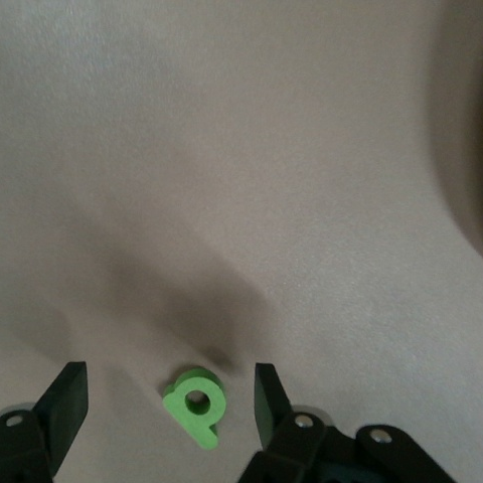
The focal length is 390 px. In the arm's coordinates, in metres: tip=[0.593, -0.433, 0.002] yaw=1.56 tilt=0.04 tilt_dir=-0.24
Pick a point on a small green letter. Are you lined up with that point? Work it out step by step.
Small green letter: pixel (198, 417)
Spot straight below the gripper: (169, 393)
Offset right in the image ≈ 0.012 m
Offset up in the image ≈ -0.010 m
Image right, in the arm's axes = (cos(yaw), sin(yaw)) = (cos(1.56), sin(1.56)) = (0.011, 1.000)
Image up, in the arm's axes = (-sin(yaw), cos(yaw)) = (-1.000, 0.011)
Move = offset right · image right + offset up · image up = 0.012 · (0.011, 1.000) + (-0.010) · (-1.000, 0.011) = (0.010, 0.012) m
New position = tip + move = (0.593, -0.433) + (0.010, 0.012) = (0.603, -0.421) m
Distance to move = √(0.010² + 0.012²) = 0.016 m
Lined up (within 0.02 m)? 0.016 < 0.02, so yes
